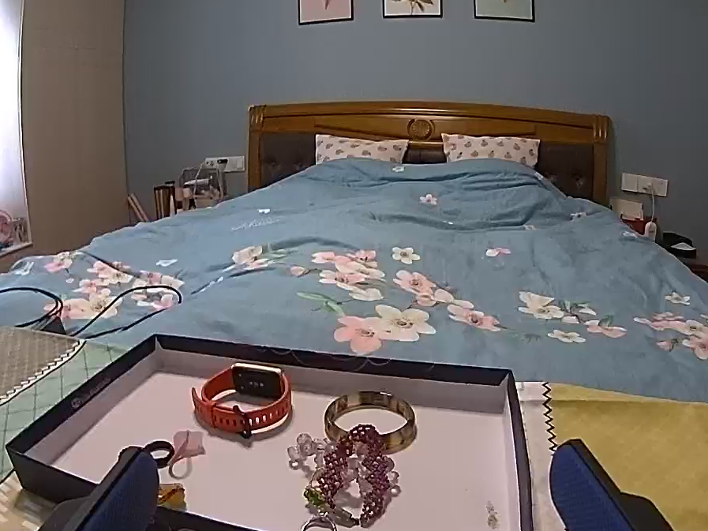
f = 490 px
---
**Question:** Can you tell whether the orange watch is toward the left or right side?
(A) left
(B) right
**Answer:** A

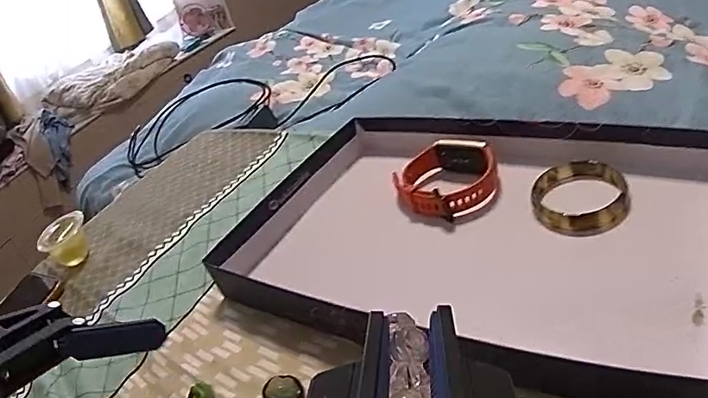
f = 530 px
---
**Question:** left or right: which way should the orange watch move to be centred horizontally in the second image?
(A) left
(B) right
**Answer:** A

